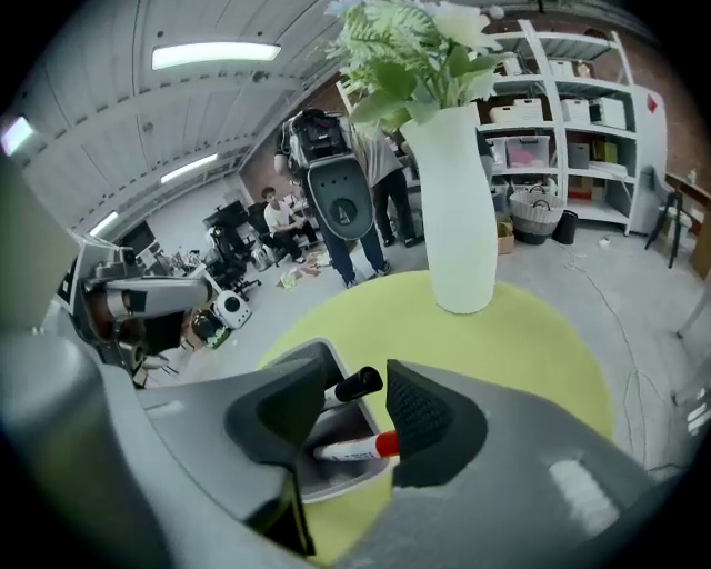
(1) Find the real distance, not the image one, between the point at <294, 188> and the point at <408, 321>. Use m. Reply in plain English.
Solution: The vector from the point at <294, 188> to the point at <408, 321> has a length of 3.894 m.
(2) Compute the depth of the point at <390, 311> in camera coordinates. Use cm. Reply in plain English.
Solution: The point at <390, 311> lies at roughly 27.6 cm from the camera.
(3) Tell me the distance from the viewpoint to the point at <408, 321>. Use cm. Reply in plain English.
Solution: The point at <408, 321> is at a depth of 24.5 cm.
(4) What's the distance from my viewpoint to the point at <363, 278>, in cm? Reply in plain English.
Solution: The point at <363, 278> lies at roughly 149.6 cm from the camera.
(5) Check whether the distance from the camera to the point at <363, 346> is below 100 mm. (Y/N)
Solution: N
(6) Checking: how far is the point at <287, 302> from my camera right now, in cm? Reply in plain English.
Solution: The depth of the point at <287, 302> is 166.5 cm.
